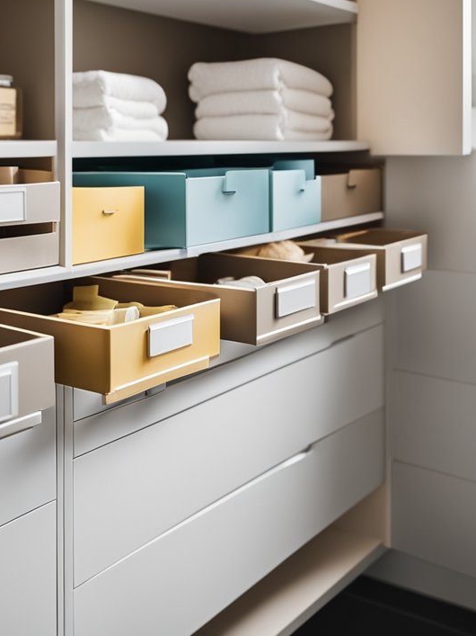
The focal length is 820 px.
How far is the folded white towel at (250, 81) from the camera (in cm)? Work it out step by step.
Edge pixels: (189, 83), (327, 78)
True size ≈ 33.2 cm
Size in pixels = √((327 - 189)² + (83 - 78)²) = 138 px
Distance = focal length × true size / size in pixels = 820 × 33.2 / 138 = 197.3 cm
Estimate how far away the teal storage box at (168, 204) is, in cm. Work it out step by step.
Edge pixels: (74, 186), (270, 181)
True size ≈ 35.9 cm
Size in pixels = √((270 - 74)² + (186 - 181)²) = 196 px
Distance = focal length × true size / size in pixels = 820 × 35.9 / 196 = 150.2 cm
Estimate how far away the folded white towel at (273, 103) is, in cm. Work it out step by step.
Edge pixels: (196, 103), (332, 104)
True size ≈ 32.4 cm
Size in pixels = √((332 - 196)² + (104 - 103)²) = 136 px
Distance = focal length × true size / size in pixels = 820 × 32.4 / 136 = 195.4 cm
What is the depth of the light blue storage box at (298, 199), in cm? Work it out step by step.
Edge pixels: (296, 159), (295, 228)
True size ≈ 14.9 cm
Size in pixels = √((296 - 295)² + (228 - 159)²) = 69 px
Distance = focal length × true size / size in pixels = 820 × 14.9 / 69 = 177.1 cm
